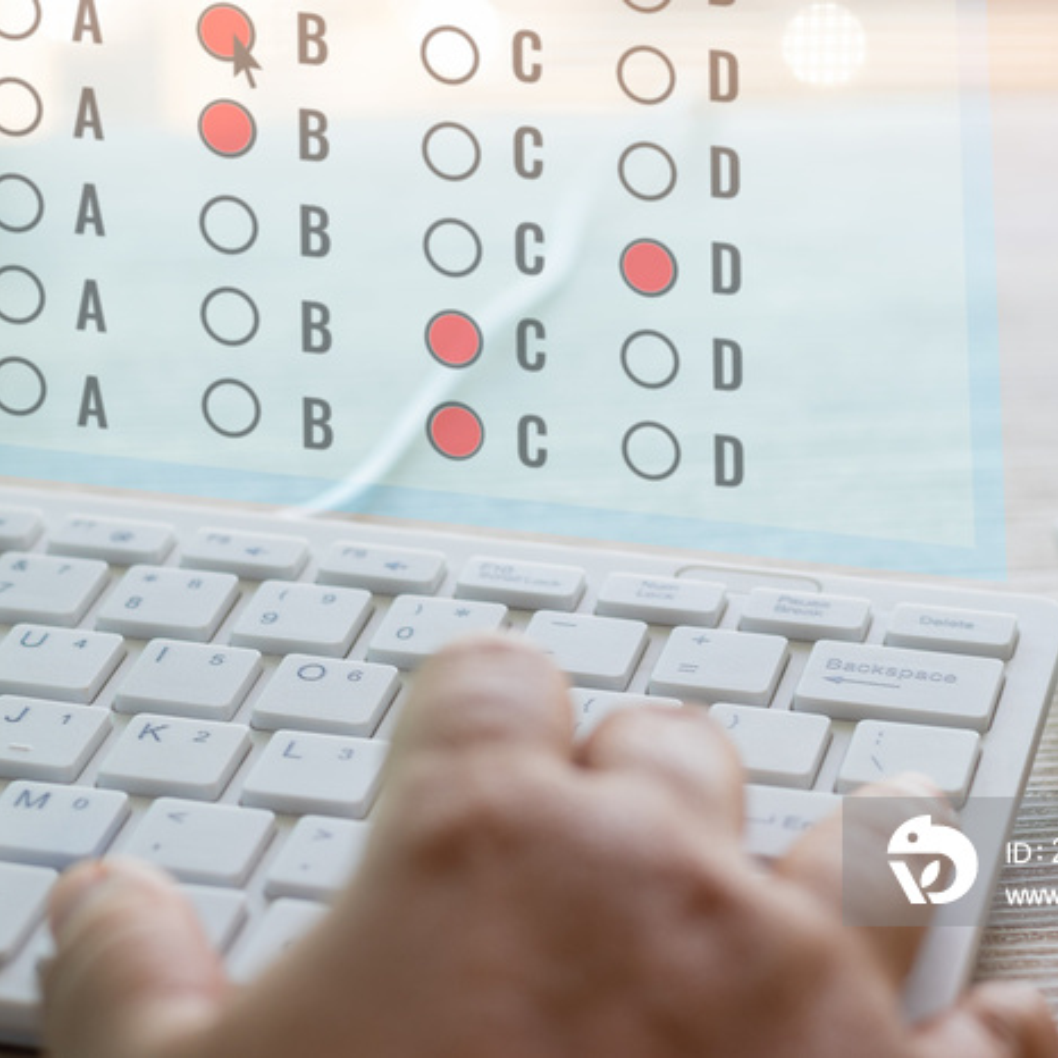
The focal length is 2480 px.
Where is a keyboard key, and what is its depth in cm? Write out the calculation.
Location: (900, 686)
Edge pixels: (800, 679), (1000, 691)
Apparent size = sqrt((1000 - 800)^2 + (691 - 679)^2) = 200 px
Physical size: about 2.5 cm
Depth = focal length * physical size / apparent size = 2480 * 2.5 / 200 = 31.0 cm
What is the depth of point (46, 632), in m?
0.327
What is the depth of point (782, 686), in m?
0.315
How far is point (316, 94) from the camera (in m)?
0.342
